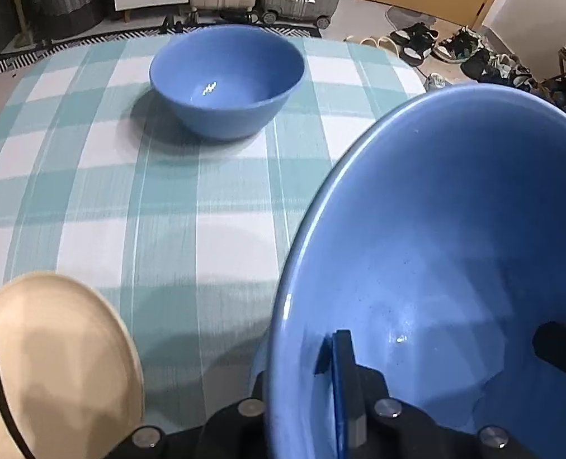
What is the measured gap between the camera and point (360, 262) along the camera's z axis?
0.421ft

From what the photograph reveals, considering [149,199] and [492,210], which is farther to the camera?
[149,199]

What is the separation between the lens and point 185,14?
51.21 inches

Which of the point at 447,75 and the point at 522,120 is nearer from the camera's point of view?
the point at 522,120

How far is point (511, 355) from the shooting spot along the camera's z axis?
0.454ft

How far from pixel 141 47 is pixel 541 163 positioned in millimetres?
567

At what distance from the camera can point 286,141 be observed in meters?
0.398

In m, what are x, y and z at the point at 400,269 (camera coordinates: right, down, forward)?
(0.051, 0.017, 0.143)

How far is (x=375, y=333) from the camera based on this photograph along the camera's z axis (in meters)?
0.137

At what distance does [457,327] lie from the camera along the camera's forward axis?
0.145 meters

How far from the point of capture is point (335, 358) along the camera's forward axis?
0.096 metres

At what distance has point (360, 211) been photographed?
10.6 cm

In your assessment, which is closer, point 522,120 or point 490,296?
point 522,120

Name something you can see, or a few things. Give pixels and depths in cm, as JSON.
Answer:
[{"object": "smaller blue bowl", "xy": [226, 80], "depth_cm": 40.9}, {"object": "big blue bowl", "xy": [464, 272], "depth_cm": 14.7}, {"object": "checked tablecloth", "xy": [190, 193], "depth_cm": 34.7}]

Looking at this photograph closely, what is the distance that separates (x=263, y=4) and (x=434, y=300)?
155.4cm

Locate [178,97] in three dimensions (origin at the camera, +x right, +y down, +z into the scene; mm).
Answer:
(-126, -156, 372)

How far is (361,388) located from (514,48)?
2.369 meters

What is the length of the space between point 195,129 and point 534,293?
0.332 metres
